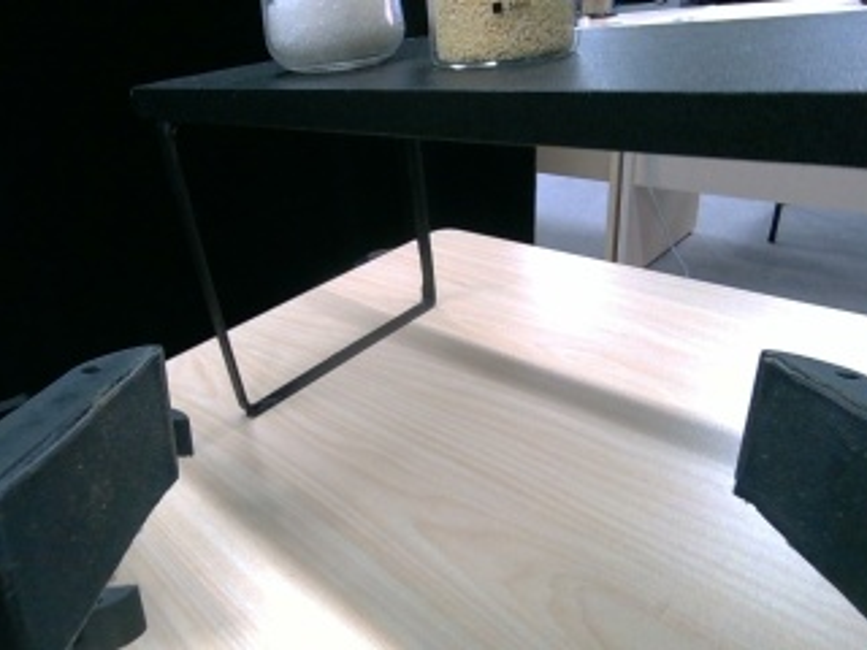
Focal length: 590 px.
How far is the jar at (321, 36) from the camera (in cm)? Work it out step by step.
Physical size ≈ 6.3 cm
Edge pixels: (266, 36), (402, 36)
Size in the image = 402 − 266 = 136 px
Distance from the camera = focal length × physical size ÷ size in the image = 590 × 6.3 ÷ 136 = 27.3 cm
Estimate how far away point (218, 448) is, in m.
0.388
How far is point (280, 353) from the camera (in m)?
0.488
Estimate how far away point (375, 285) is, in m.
0.583
